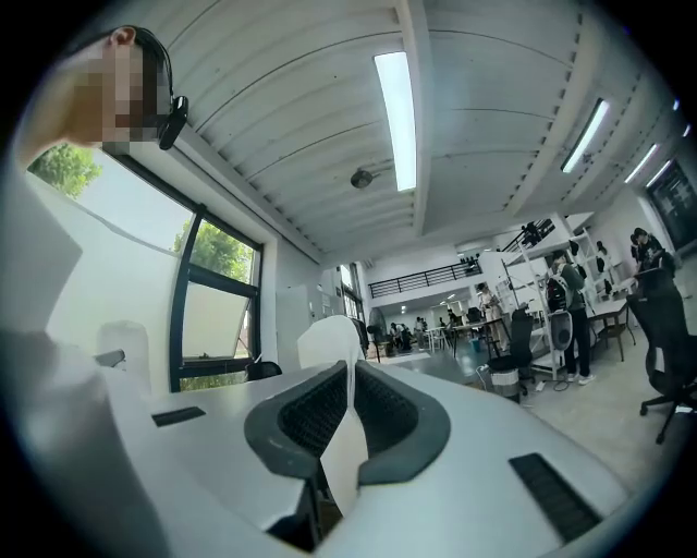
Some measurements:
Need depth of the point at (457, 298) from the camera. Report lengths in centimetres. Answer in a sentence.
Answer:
The point at (457, 298) appears at a camera distance of 453.5 cm.
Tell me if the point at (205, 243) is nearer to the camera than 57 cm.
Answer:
no
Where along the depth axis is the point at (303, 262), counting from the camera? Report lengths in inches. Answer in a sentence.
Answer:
The point at (303, 262) has a depth from the camera of 103.9 in.
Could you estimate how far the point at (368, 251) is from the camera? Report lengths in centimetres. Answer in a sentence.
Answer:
The estimated depth of the point at (368, 251) from the camera is 290.4 cm.
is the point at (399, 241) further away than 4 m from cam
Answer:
no
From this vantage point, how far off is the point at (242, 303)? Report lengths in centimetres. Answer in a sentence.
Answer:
The range from the camera to the point at (242, 303) is 169.5 cm.
